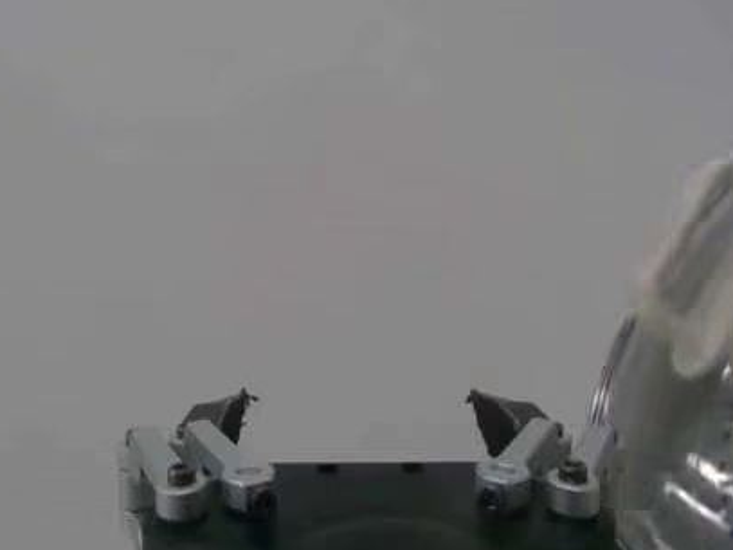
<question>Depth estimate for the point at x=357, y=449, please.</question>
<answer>Around 54.1 centimeters.</answer>
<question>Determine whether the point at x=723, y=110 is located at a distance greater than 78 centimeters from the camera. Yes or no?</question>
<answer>No.</answer>
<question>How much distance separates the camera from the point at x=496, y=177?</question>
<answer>Around 55.5 centimeters.</answer>
